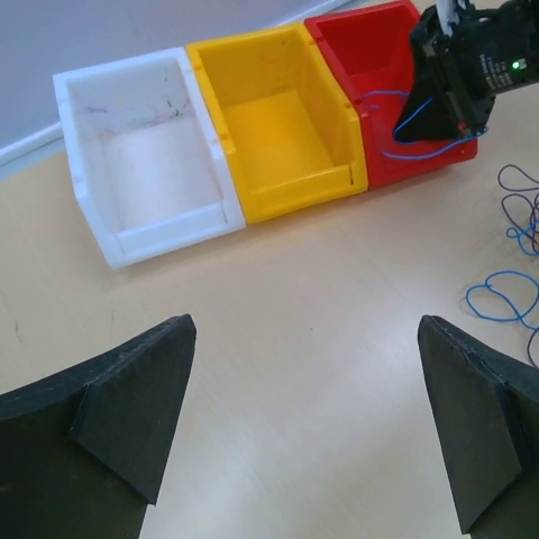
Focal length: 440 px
Do you need to move left to be aligned with the yellow plastic bin at (286, 120)?
a: No b: Yes
Answer:
b: Yes
Give me the side offset to the red bin at (363, 44), measured from the fingertips.
a: 5 cm right b: 5 cm left
Answer:
a: 5 cm right
Is the gripper more to the left than the white plastic bin at (154, 188) is?
a: No b: Yes
Answer:
a: No
Compute the depth of the white plastic bin at (154, 188) in camera coordinates.
a: 73 cm b: 43 cm
Answer:
b: 43 cm
